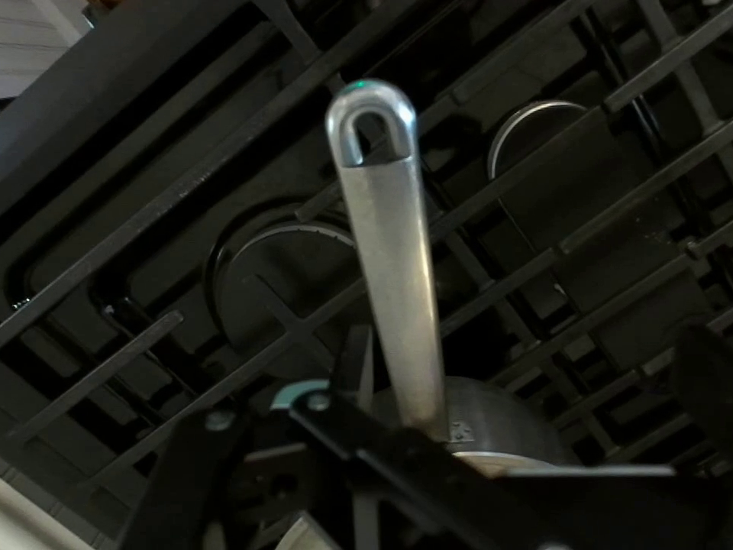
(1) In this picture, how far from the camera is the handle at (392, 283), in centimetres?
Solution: 20.7 cm.
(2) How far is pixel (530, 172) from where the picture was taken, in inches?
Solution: 11.5 in.
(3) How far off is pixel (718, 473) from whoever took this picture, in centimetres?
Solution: 36.6 cm.
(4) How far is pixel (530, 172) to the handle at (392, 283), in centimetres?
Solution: 13.0 cm.
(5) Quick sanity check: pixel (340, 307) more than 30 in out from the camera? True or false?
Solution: False.
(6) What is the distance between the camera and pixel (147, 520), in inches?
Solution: 3.4 in.
